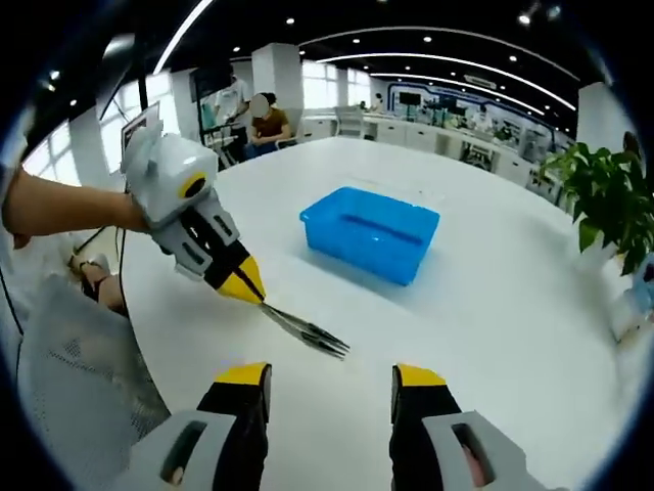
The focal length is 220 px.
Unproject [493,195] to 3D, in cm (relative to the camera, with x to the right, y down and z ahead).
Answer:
(48.9, -19.1, 49.0)

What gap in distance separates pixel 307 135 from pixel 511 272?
3392 mm

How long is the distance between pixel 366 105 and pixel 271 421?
6.064 metres

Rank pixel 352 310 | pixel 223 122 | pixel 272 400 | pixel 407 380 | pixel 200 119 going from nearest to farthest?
pixel 407 380
pixel 272 400
pixel 352 310
pixel 200 119
pixel 223 122

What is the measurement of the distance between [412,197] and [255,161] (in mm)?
605

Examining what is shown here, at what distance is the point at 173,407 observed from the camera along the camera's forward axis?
0.134 metres

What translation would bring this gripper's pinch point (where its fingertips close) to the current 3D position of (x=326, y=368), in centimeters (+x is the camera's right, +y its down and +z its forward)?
(-0.7, 3.9, 5.6)

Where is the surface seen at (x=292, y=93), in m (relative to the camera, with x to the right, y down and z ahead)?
(-0.712, -3.224, 3.247)

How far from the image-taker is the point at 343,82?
161.20 inches

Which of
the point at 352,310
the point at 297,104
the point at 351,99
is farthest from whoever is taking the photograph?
the point at 351,99

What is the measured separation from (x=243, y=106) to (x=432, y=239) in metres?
2.490

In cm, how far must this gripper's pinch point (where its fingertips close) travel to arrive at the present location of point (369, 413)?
7.7

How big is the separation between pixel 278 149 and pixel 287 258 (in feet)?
6.411

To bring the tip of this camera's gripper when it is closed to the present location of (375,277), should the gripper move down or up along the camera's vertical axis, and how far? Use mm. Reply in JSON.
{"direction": "up", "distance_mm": 39}

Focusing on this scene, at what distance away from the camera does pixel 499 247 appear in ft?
1.007

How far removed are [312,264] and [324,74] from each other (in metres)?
5.633

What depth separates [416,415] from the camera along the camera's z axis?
0.184 feet

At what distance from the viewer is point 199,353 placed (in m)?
0.187

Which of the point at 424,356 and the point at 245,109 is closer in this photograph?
the point at 424,356

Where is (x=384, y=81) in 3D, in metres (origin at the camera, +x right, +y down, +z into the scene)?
(1.479, -4.770, 4.180)

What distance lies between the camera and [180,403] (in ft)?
0.460

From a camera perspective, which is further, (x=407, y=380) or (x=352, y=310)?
(x=352, y=310)

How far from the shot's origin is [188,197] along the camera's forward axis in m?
0.138

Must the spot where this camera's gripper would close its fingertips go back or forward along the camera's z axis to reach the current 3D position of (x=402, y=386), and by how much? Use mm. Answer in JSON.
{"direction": "back", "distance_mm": 49}

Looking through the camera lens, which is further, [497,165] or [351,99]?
[351,99]

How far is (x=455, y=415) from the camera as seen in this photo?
51 mm

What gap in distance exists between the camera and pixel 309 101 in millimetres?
4000
